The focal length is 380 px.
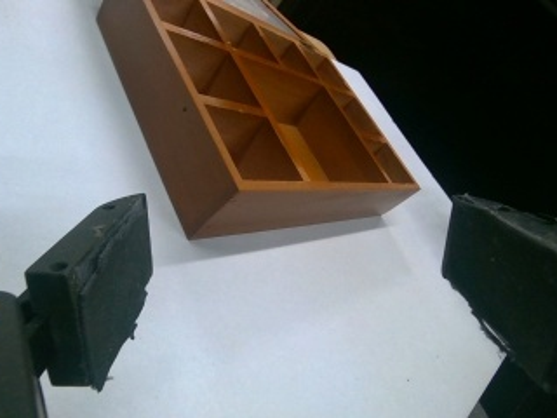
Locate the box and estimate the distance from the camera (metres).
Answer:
[274,131], 0.252 metres

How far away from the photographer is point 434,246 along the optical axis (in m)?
0.46

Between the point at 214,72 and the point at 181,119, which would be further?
the point at 214,72

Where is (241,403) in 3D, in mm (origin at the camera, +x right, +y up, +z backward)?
(-18, -93, -180)

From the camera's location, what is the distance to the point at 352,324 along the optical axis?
271mm

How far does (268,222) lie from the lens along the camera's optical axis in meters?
0.26

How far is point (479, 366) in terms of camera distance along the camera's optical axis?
14.19 inches

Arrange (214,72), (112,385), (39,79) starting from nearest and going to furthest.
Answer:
(112,385) < (39,79) < (214,72)

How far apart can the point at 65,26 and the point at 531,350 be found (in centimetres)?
30.7

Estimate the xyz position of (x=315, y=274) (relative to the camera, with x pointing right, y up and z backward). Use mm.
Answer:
(27, -48, -277)

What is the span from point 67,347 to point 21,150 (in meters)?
0.16

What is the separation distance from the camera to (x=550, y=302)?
7.2 cm

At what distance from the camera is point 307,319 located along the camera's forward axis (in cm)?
24.4

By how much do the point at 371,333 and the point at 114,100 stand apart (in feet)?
0.80

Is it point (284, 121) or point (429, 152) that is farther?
point (429, 152)

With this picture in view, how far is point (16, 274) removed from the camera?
0.15 m

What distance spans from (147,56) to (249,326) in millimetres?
178

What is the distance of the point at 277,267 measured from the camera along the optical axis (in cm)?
25.4
